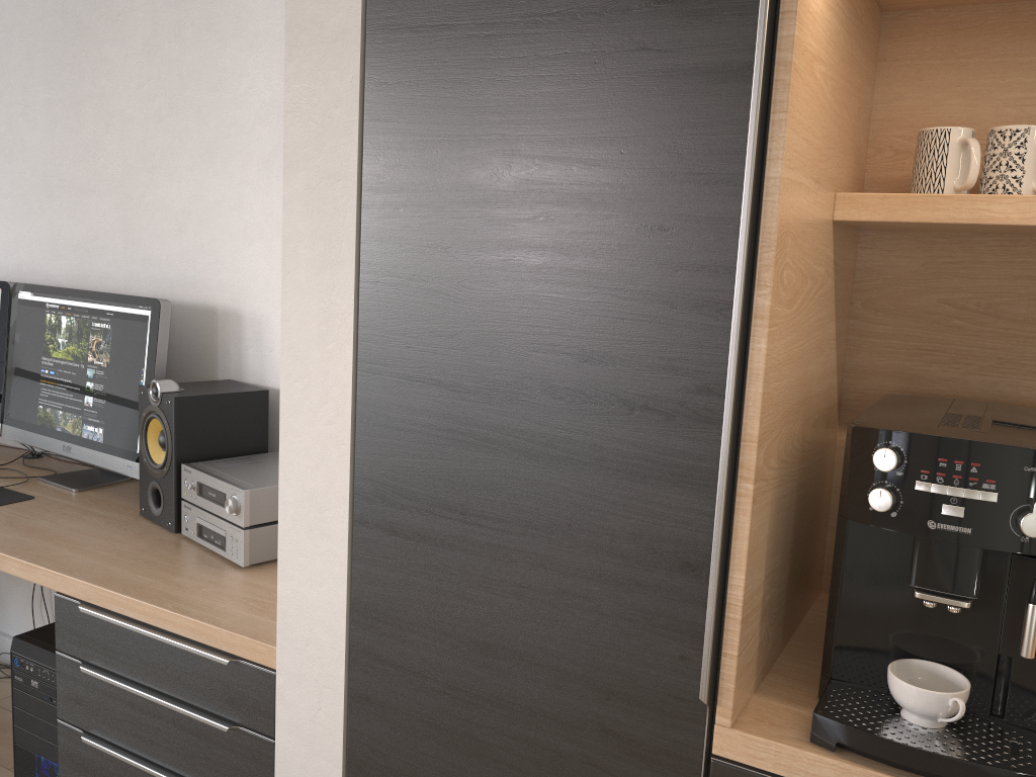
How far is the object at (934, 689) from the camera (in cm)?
112.6
